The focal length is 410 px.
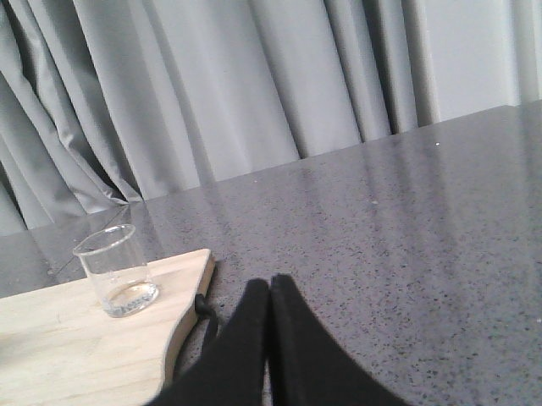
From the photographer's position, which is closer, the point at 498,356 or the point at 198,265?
the point at 498,356

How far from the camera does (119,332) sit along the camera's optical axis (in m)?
0.31

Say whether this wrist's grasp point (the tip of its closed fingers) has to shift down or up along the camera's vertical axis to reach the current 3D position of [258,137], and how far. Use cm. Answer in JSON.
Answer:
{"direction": "up", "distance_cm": 12.9}

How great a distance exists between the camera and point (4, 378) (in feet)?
0.95

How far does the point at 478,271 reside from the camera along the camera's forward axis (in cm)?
29.0

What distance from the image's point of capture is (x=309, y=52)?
2.188 ft

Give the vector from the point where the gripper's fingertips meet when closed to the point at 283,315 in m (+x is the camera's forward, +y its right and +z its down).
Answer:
(-0.027, 0.001, -0.005)

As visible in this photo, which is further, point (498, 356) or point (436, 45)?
point (436, 45)

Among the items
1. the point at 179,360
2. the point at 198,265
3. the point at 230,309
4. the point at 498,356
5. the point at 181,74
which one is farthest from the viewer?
the point at 181,74

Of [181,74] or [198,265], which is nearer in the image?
[198,265]

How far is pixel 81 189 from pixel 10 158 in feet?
0.42

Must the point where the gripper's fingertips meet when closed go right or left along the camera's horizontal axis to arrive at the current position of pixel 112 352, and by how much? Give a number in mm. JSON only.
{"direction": "left", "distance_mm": 112}

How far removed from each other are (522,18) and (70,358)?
0.73 meters

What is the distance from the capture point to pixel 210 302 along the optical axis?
1.140 ft

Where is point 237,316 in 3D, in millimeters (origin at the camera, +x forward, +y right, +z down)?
(90, -8, 27)

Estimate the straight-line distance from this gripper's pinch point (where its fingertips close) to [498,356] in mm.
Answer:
163

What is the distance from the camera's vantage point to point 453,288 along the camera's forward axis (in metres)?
0.28

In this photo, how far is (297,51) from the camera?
26.39 inches

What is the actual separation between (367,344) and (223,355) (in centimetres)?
19.8

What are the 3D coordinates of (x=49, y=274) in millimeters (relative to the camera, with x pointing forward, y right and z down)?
(512, -276, 99)

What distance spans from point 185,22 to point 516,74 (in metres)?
0.54

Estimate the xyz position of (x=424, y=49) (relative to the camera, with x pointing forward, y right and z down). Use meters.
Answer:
(0.672, 0.241, -0.233)

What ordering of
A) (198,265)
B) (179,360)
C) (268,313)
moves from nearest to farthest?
(268,313)
(179,360)
(198,265)

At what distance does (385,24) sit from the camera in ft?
2.17

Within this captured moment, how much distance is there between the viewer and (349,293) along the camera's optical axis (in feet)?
1.00

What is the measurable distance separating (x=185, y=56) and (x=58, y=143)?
25.8 cm

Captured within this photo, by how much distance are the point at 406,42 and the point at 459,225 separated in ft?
1.38
